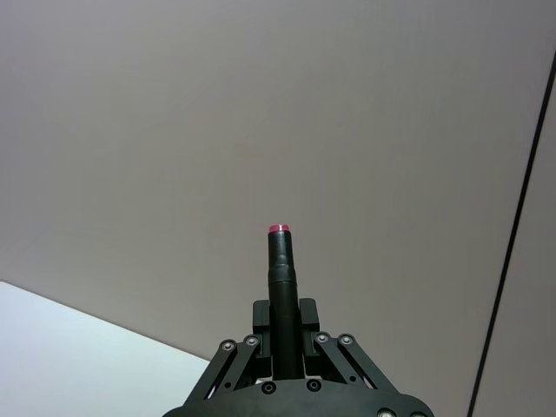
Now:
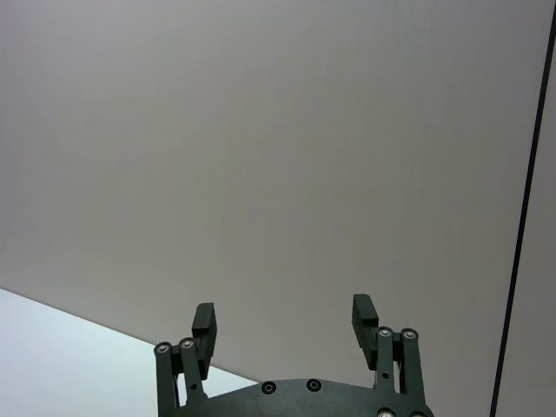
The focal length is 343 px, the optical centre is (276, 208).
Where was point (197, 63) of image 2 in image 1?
[184, 42]
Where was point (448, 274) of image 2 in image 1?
[437, 276]
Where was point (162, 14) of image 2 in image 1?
out of view
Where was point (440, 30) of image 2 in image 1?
[445, 23]
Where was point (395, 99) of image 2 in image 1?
[394, 94]
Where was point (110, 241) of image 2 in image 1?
[90, 227]
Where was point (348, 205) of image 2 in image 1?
[340, 202]
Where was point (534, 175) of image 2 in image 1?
[530, 182]
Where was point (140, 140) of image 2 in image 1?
[121, 122]
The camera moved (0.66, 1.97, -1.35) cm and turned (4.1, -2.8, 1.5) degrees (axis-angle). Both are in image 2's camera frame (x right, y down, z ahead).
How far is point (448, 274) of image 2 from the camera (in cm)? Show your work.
Match in image 1: (437, 276)
Lens distortion: small
Corrected for the turn = (437, 276) rotated by (-4.1, 2.8, -1.5) degrees = (463, 299)
Parallax in y = 299 - 274 = 25 px
Pixels from centre = 299 - 208 = 91 px
Depth = (focal length * move down - pixels from centre * move ahead) / parallax = (343 * 1.97 - 91 * (-1.35)) / 25 = (675.71 - (-122.85)) / 25 = 798.56 / 25 = 31.9 cm
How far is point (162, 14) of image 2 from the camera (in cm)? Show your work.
Match in image 1: out of view, so can't triangulate
Estimated depth: about 44.9 cm
